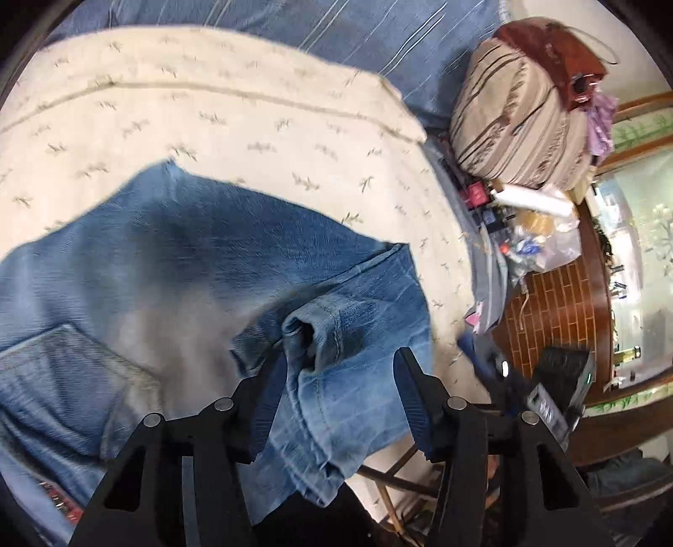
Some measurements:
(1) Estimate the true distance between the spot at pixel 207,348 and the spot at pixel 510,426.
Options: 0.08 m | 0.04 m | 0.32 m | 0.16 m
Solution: 0.16 m
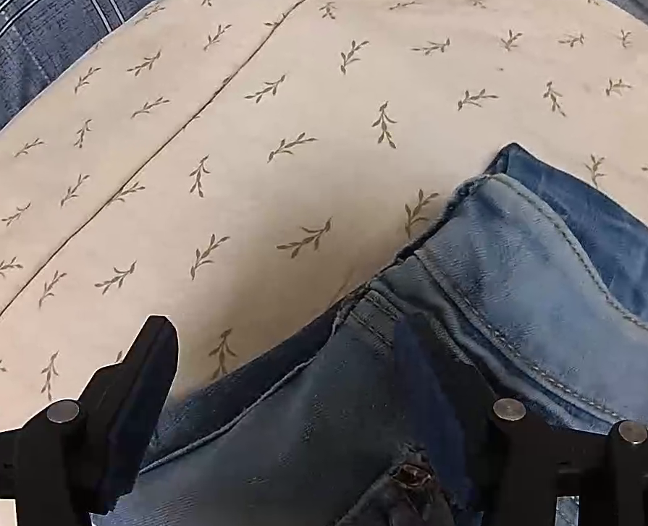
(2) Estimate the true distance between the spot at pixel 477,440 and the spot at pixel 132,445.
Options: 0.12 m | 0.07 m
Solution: 0.07 m
